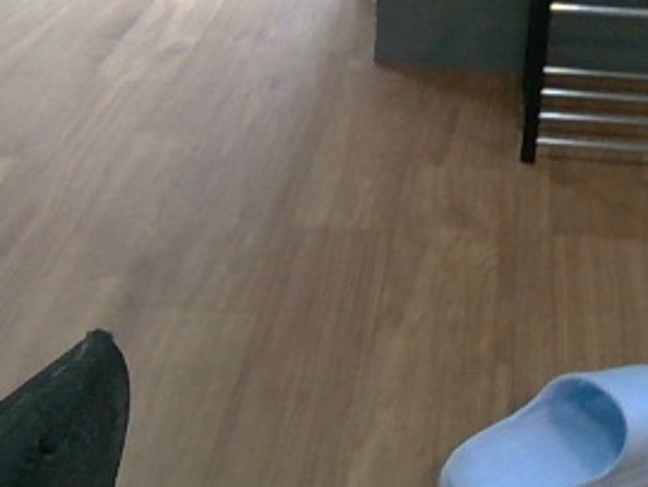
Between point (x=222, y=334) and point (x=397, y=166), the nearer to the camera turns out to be point (x=222, y=334).
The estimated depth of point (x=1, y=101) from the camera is 119.4 centimeters.
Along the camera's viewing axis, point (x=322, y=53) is 131.4 centimeters out.
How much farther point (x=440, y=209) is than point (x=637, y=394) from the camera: 28.2 centimeters.
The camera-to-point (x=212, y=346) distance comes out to 83.1 centimeters.
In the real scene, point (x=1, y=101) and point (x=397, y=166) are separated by 49.7 centimeters, point to point.
